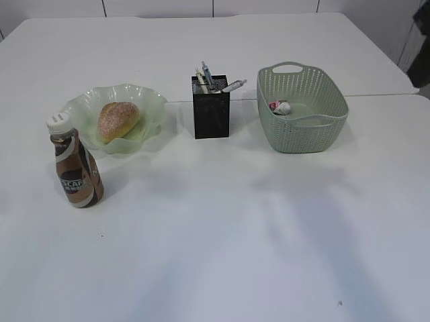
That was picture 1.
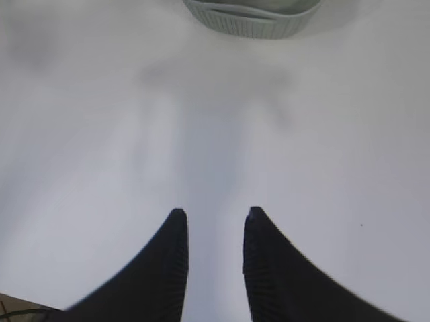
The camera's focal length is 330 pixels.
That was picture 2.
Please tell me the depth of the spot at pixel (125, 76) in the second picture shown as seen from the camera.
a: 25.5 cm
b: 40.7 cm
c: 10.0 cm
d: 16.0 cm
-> b
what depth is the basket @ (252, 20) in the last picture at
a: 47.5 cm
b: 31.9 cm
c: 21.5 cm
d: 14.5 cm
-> b
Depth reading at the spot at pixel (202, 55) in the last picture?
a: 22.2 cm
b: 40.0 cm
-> b
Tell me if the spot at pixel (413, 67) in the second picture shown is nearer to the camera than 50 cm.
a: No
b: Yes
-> b
